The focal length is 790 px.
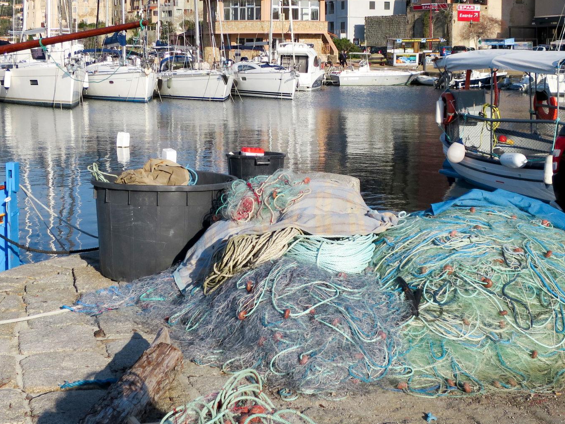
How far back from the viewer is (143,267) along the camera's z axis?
22.1 ft

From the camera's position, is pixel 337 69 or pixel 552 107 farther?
pixel 337 69

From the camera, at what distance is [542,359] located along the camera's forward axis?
15.6 ft

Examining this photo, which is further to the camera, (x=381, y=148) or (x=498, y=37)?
(x=498, y=37)

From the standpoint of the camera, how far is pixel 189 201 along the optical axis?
21.9 ft

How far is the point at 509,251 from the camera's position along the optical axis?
17.2 feet

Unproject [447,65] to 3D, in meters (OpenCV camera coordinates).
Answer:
(3.15, -2.80, 15.03)

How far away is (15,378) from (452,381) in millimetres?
2597

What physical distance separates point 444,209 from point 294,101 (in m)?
41.0

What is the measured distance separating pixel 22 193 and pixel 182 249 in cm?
1103

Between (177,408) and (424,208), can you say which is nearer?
(177,408)

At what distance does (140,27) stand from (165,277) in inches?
159

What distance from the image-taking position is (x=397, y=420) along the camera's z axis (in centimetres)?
414

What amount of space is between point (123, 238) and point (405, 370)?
3.03 meters

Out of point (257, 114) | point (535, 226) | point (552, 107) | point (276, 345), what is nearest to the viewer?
point (276, 345)

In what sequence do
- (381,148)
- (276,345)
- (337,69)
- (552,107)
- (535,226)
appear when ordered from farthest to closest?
(337,69), (381,148), (552,107), (535,226), (276,345)

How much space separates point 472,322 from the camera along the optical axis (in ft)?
15.9

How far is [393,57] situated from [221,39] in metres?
24.4

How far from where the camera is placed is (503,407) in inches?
171

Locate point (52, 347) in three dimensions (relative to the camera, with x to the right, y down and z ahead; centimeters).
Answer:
(-154, 91, 535)

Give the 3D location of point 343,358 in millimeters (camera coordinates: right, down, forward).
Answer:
(352, 836, 4559)

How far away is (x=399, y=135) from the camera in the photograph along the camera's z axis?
92.6 feet

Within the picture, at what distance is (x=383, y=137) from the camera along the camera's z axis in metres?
27.5
